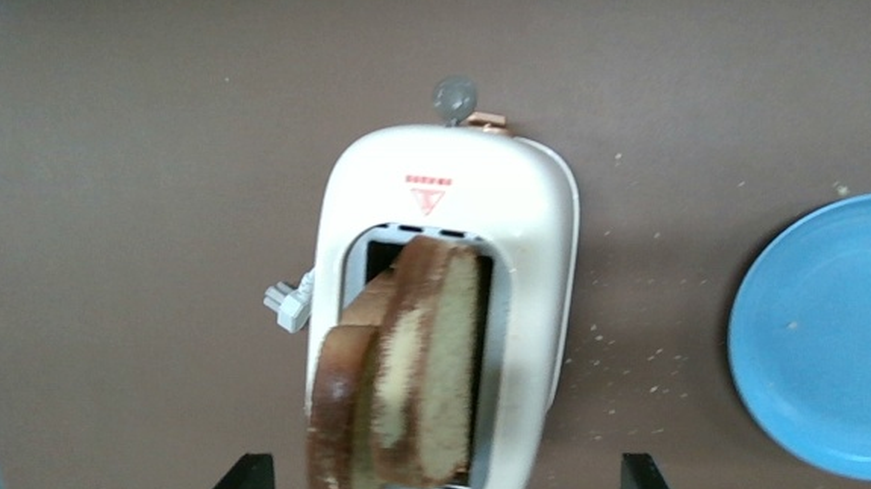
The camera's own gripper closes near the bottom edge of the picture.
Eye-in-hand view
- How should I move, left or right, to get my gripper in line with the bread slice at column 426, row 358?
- Left.
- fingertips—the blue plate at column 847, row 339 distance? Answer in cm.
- 36.1 centimeters.
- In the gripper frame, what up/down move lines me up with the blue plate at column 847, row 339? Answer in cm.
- Down 2.7 centimeters.
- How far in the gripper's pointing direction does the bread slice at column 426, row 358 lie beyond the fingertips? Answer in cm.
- 5.6 centimeters.
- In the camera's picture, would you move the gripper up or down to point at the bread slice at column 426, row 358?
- Up.
